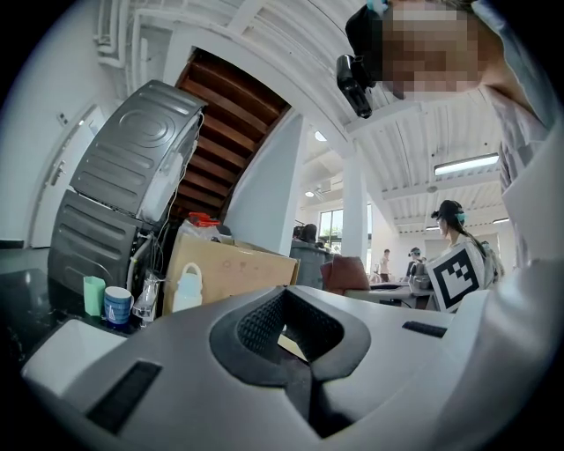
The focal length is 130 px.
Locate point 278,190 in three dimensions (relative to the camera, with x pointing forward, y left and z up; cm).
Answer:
(112.8, 3.8, 27.3)

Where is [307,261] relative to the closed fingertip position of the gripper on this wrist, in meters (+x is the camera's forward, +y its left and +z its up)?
(1.062, -0.217, -0.304)

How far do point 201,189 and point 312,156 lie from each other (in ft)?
7.01

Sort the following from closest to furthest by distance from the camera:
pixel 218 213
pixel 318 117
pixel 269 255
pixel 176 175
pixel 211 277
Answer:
pixel 211 277 → pixel 269 255 → pixel 176 175 → pixel 318 117 → pixel 218 213

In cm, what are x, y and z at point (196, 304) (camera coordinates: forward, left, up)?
(30.6, 25.2, -23.8)

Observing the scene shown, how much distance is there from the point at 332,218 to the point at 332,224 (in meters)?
0.15

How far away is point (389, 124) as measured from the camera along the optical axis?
4.085ft

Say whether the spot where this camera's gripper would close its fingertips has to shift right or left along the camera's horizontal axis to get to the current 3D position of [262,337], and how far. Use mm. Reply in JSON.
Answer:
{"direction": "left", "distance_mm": 22}

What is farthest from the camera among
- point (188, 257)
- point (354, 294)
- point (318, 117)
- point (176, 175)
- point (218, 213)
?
point (218, 213)

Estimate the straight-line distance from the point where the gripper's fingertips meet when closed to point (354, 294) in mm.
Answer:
126

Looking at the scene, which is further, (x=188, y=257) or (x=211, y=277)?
(x=211, y=277)

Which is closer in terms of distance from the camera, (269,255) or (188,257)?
(188,257)

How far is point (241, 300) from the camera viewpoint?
0.266ft

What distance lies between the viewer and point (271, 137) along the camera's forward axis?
1.85 meters

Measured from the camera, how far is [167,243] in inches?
63.19

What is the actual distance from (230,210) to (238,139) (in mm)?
1208

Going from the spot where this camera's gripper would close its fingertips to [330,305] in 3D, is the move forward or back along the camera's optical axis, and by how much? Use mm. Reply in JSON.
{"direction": "back", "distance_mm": 35}

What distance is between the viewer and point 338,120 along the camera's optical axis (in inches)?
56.87

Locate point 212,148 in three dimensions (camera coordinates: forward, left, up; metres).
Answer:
(1.486, 0.921, 0.967)

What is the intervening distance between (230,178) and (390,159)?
2683mm

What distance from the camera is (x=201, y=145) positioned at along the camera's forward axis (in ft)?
4.58

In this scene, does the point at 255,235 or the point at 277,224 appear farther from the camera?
the point at 255,235

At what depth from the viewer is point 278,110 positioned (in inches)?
52.18

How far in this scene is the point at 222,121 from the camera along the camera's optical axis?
4.377 feet

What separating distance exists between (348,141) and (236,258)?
1885 millimetres

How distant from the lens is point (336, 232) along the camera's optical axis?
330.5 cm

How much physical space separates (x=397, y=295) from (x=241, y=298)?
183mm
